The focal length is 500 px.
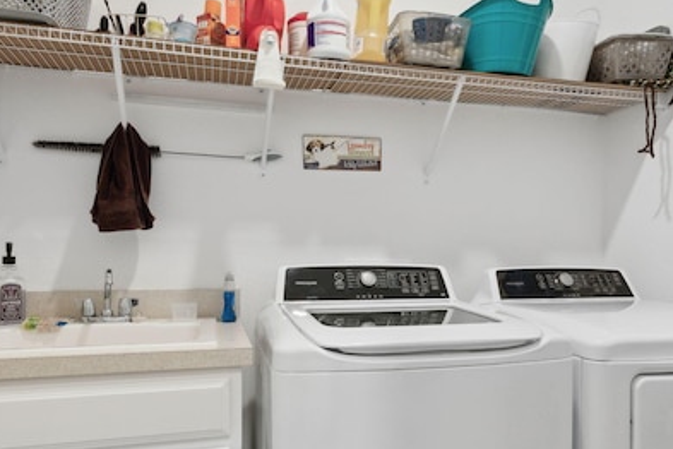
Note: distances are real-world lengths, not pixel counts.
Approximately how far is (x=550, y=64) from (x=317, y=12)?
88cm

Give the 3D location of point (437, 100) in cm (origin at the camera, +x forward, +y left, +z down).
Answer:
(205, -41, -49)

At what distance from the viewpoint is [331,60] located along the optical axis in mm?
1661

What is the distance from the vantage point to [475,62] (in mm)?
1789

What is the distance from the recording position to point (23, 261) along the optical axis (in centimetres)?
177

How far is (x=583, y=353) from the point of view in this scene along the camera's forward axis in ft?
3.86

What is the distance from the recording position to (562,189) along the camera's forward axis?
2213 mm

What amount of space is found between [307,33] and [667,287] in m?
1.62

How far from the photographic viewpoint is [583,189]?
2230mm

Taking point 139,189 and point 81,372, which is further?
point 139,189

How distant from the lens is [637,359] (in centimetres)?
113

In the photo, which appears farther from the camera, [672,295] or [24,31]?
[672,295]

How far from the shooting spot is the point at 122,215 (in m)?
1.70

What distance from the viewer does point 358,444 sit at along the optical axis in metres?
1.08

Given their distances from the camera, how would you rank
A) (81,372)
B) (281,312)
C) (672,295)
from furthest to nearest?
(672,295), (281,312), (81,372)

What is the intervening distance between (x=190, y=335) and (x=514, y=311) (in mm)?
1031

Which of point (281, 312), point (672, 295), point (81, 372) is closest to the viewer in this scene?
point (81, 372)

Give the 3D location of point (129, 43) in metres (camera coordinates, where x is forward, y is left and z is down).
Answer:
(1.58, 0.60, -0.52)

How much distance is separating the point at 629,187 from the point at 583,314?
902mm

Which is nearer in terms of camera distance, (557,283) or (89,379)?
(89,379)

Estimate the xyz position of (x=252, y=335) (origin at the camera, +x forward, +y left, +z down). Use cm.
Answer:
(191, 32, 43)

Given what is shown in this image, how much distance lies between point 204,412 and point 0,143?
1.18m

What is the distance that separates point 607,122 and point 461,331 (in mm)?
1579
